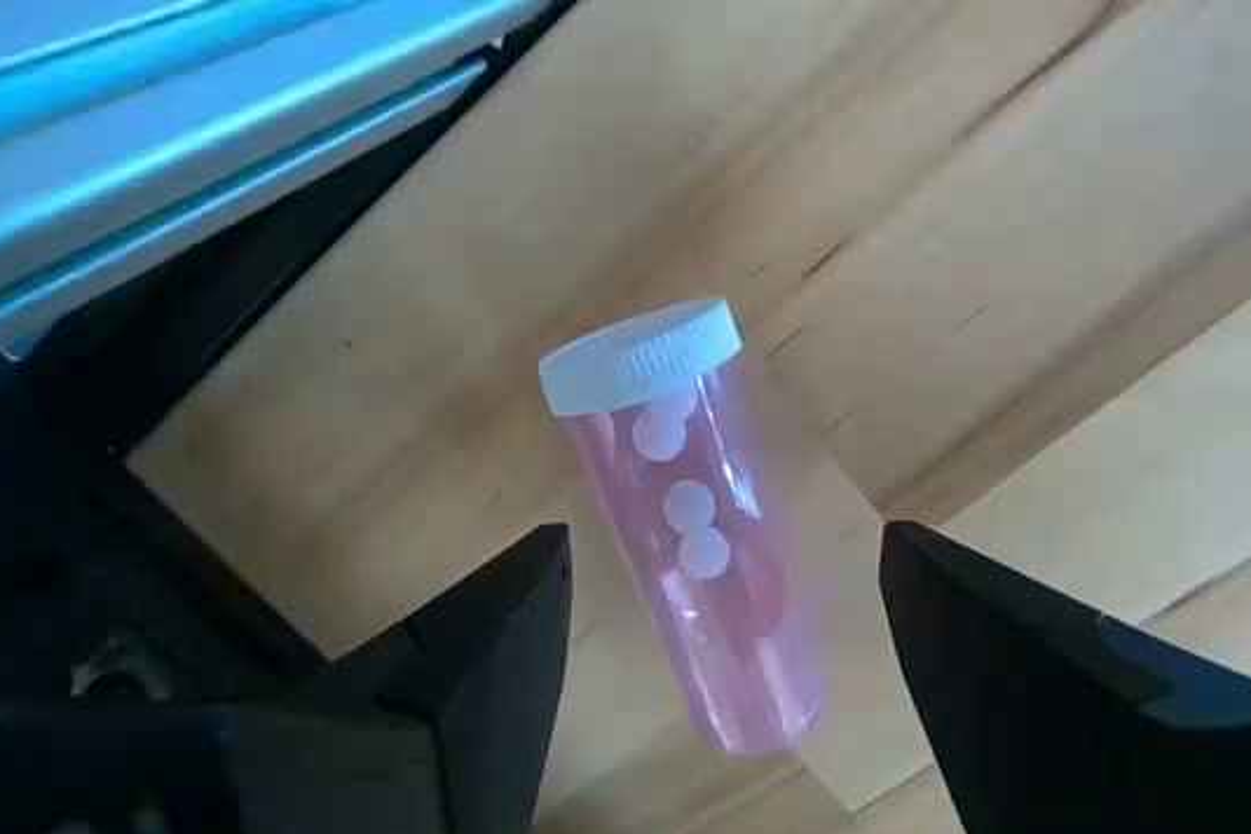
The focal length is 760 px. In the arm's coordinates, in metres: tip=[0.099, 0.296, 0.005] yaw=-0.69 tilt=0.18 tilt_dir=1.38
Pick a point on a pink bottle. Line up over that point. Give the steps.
Pink bottle: pixel (687, 551)
Going straight down, the gripper lands at: (739, 524)
Offset right in the image: about -0.009 m
Offset up in the image: about -0.003 m
Image right, in the arm's axes = (cos(yaw), sin(yaw)) = (cos(-0.69), sin(-0.69)) = (0.771, -0.637)
Image up, in the arm's axes = (-sin(yaw), cos(yaw)) = (0.637, 0.771)
Move = offset right * image right + offset up * image up = -0.009 * (0.771, -0.637) + (-0.003) * (0.637, 0.771) = (-0.009, 0.003) m
Goal = tip + move = (0.099, 0.296) + (-0.009, 0.003) = (0.090, 0.299) m
Length of the move = sqrt((-0.009)^2 + 0.003^2) = 0.009 m
Already lined up (within 0.02 m)? 0.009 < 0.02, so yes
